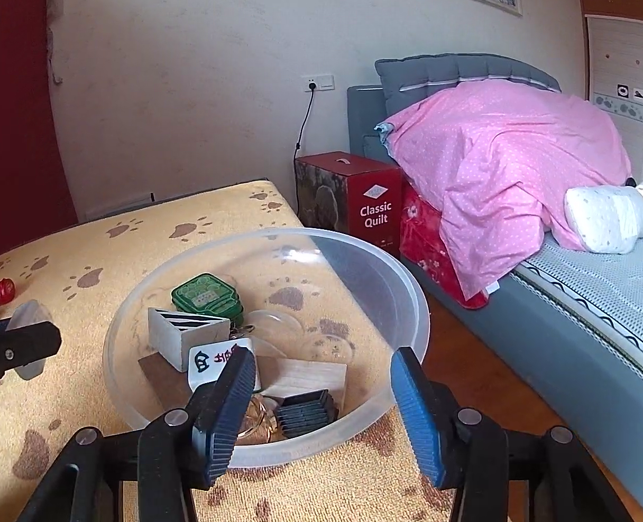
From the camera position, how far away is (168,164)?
1470 millimetres

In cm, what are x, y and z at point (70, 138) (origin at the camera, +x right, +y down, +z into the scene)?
(-125.8, -62.6, 118.8)

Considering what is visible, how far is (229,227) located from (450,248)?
36.68 inches

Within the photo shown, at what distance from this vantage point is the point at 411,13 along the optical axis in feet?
4.90

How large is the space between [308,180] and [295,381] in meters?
1.41

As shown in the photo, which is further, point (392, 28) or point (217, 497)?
point (392, 28)

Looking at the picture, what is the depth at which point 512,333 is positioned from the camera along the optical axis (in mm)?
941

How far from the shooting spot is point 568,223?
34.07 inches

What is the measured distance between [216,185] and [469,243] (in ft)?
4.07

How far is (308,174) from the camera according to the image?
4.929 ft

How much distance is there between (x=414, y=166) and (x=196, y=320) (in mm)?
1275

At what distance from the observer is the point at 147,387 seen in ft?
0.56

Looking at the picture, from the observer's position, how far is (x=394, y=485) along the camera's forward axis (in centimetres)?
13.3

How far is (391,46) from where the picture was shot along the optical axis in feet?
5.14

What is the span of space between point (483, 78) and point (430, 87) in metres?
0.46

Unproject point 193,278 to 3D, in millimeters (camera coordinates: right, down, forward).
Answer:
(-112, 15, 271)

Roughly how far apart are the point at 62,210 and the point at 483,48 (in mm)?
2721

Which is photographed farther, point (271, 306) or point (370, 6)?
point (370, 6)

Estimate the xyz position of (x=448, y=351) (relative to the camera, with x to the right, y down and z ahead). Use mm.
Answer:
(459, 325, 1091)

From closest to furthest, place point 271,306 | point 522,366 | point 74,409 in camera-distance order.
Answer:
point 74,409
point 271,306
point 522,366

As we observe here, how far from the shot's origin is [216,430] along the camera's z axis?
74mm

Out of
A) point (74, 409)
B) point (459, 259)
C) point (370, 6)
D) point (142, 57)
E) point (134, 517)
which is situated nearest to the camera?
point (134, 517)

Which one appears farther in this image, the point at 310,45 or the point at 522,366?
the point at 310,45
